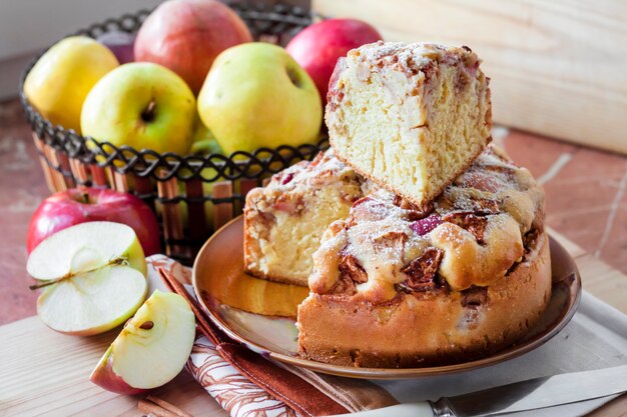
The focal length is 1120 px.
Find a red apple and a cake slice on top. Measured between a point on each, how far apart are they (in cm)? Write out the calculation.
Red apple: pixel (94, 211), depth ≈ 78.1 cm
Cake slice on top: pixel (410, 115), depth ≈ 65.5 cm
Offset across the image ≈ 21.8 cm
Depth offset = 78.1 - 65.5 = 12.6 cm
Straight-line distance = √(offset across the image² + depth offset²) = √(21.8² + 12.6²) = 25.2 cm
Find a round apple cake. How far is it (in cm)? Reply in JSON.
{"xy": [430, 272], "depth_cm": 62.2}
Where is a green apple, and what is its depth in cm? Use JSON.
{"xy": [259, 99], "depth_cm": 79.0}
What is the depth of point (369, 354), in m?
0.634
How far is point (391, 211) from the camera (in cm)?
66.2
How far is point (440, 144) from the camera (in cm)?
67.2
